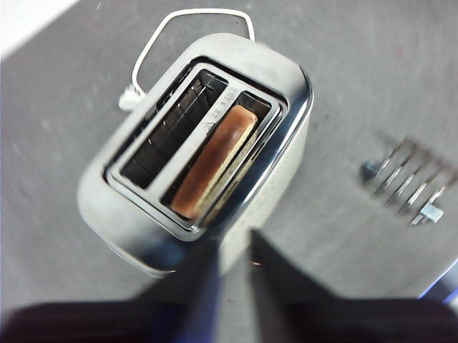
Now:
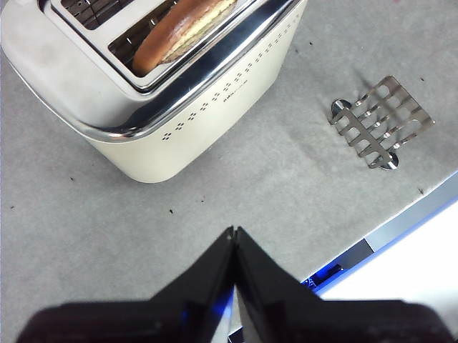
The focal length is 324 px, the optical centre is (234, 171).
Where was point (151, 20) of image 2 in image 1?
[188, 165]
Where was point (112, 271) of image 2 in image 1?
out of view
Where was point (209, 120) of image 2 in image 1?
[248, 225]
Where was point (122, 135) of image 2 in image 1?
hidden
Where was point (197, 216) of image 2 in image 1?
hidden
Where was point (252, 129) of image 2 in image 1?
[290, 208]
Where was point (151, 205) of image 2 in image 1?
hidden
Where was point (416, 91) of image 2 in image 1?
[441, 139]
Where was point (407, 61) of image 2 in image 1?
[424, 112]
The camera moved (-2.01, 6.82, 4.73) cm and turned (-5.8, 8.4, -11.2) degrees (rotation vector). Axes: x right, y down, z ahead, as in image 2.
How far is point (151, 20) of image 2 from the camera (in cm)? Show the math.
Same point in image 1: (188, 165)
Lens distortion: small
With the camera's turn undone = (188, 165) rotated by (5.8, -8.4, 11.2) degrees = (143, 117)
Shift in y = 117 - 20 = 97 px
Pixels from centre = 117 - 171 = -54 px
Depth = (focal length * move down - pixels from centre * move ahead) / shift = (324 * 6.82 - (-54) * 4.73) / 97 = (2209.68 - (-255.42)) / 97 = 2465.1 / 97 = 25.4 cm
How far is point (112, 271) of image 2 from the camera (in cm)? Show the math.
Same point in image 1: out of view, so can't triangulate
Estimated depth ≈ 36.8 cm
